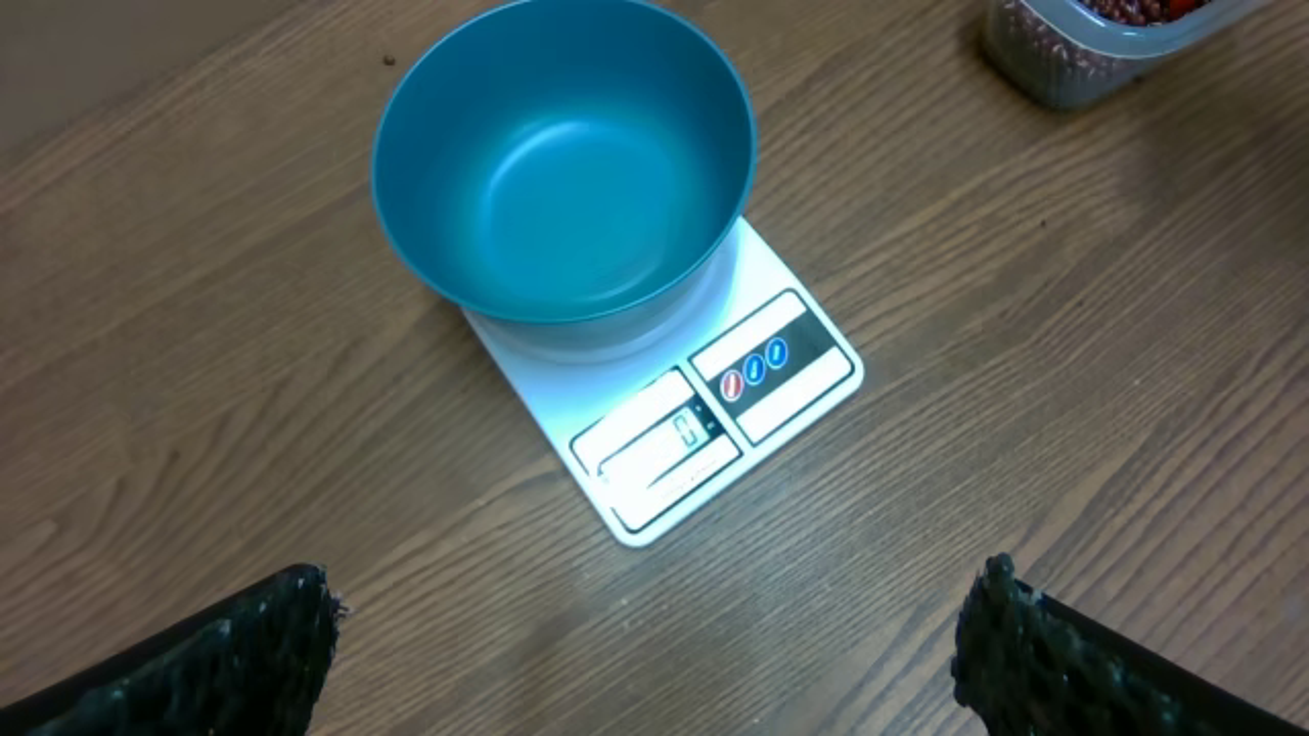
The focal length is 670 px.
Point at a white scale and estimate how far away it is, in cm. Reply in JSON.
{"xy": [665, 407], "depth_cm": 33.1}
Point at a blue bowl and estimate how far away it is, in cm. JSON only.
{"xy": [565, 144], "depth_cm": 35.6}
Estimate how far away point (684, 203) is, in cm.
34.3
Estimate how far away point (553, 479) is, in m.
0.343
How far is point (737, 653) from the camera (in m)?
0.312
